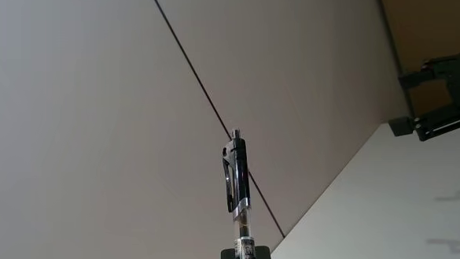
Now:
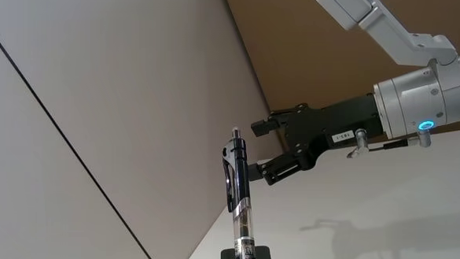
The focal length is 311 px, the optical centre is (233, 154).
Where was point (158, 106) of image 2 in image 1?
[284, 61]
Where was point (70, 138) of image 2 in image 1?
[206, 88]
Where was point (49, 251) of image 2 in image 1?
[187, 189]
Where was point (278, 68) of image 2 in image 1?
[418, 17]
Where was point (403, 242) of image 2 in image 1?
out of view
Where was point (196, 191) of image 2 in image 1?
[315, 150]
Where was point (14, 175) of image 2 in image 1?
[163, 119]
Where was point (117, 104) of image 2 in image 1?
[247, 57]
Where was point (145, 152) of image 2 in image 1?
[270, 106]
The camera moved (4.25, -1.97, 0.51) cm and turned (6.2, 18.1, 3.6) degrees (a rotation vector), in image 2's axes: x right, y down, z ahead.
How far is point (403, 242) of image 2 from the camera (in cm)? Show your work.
Match in image 1: out of view, so can't triangulate
Estimated depth ≈ 45.8 cm
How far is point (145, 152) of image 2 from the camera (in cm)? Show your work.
Match in image 1: (270, 106)
Lens distortion: small
With the camera's turn undone = (270, 106) rotated by (-6.2, -18.1, -3.6) degrees = (169, 141)
Shift in x = 169 − 145 = 24 px
Pixels from centre = 169 − 233 = -64 px
Depth = (focal length × move right − pixels from centre × move ahead) ÷ shift = (311 × 4.25 − (-64) × 0.51) ÷ 24 = (1321.75 − (-32.64)) ÷ 24 = 1354.39 ÷ 24 = 56.4 cm
